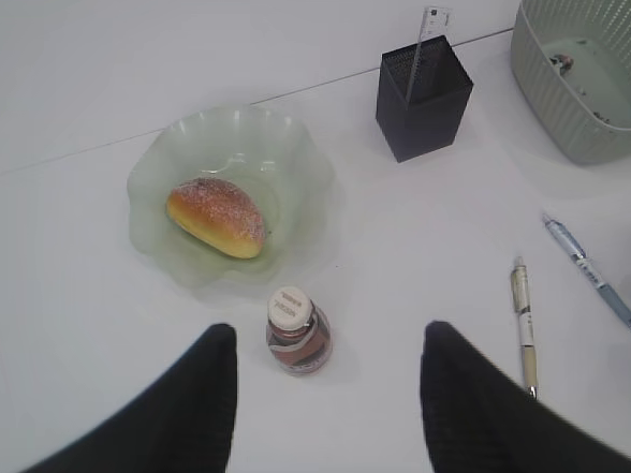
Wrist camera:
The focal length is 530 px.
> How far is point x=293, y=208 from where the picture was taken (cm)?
roughly 59.5 cm
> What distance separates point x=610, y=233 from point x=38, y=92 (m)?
roughly 0.709 m
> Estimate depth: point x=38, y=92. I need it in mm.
roughly 688 mm
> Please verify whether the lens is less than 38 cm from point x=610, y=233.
no
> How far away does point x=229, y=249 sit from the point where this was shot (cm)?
roughly 54.5 cm
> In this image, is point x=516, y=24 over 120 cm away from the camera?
no
